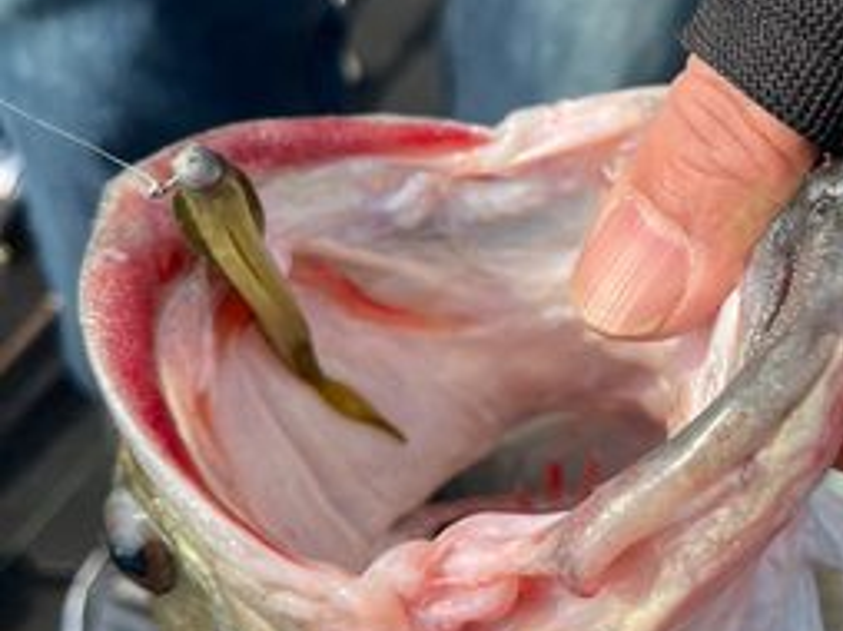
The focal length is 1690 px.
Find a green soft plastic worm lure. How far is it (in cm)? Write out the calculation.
Location: (253, 270)
Opposite edges: (180, 151), (399, 440)
Size in the image = sqrt((399 - 180)**2 + (440 - 151)**2) = 363 px
Actual size ~ 6.0 cm
Distance from the camera = focal length * actual size / size in the image = 1690 * 6.0 / 363 = 27.9 cm
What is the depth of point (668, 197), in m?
0.271
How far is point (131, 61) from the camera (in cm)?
41.3
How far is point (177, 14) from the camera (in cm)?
41.4
